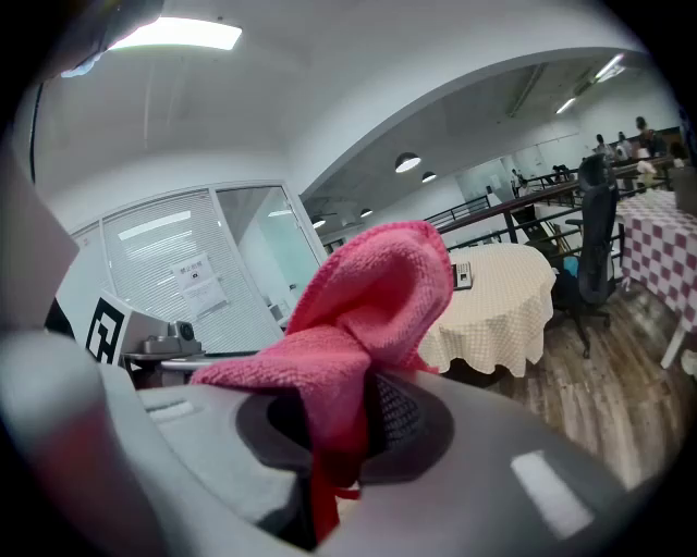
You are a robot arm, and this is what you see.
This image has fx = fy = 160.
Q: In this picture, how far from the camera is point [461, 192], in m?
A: Approx. 6.020 m
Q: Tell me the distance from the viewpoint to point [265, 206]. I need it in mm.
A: Approx. 2116 mm
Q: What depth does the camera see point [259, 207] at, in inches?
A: Approx. 79.2 in
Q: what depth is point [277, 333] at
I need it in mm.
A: Approx. 1720 mm
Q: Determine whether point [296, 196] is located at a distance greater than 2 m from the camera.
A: Yes
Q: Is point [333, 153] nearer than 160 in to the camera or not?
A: Yes
